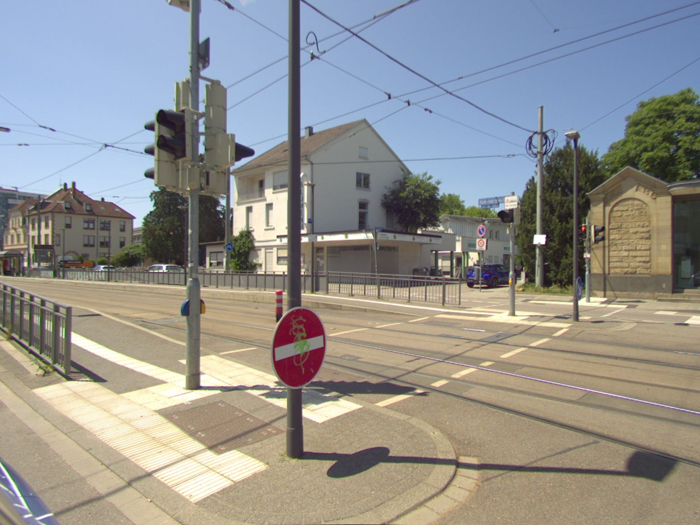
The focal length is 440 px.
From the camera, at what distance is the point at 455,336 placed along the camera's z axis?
366 inches

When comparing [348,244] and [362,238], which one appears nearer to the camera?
[362,238]

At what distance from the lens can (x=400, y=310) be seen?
13.6 metres

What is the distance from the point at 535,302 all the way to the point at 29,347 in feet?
55.8

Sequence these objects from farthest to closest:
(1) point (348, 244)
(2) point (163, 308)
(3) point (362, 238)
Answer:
(1) point (348, 244) > (3) point (362, 238) > (2) point (163, 308)

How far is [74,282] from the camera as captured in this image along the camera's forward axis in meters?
33.6

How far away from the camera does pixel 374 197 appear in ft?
129

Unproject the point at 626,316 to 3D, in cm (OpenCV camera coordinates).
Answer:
(805, 152, 1263)

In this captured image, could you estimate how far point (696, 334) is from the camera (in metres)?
8.99

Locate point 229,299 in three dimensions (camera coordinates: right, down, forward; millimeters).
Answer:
(-5055, 1500, 18356)

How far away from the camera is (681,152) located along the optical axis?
29666mm

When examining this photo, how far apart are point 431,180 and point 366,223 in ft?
23.7

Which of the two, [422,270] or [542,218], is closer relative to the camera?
[542,218]

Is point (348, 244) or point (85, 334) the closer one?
point (85, 334)

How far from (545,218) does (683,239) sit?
5.44 m

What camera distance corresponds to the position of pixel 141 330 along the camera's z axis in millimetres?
9191

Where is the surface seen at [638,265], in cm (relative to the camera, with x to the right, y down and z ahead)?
(1190, 13, 1790)

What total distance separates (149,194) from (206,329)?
5448 centimetres

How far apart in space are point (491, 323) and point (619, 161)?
28.1m

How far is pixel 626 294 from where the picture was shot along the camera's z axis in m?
18.0

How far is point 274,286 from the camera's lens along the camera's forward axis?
2078cm

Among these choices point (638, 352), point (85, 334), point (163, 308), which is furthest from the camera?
point (163, 308)

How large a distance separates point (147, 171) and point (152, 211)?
58.1 metres
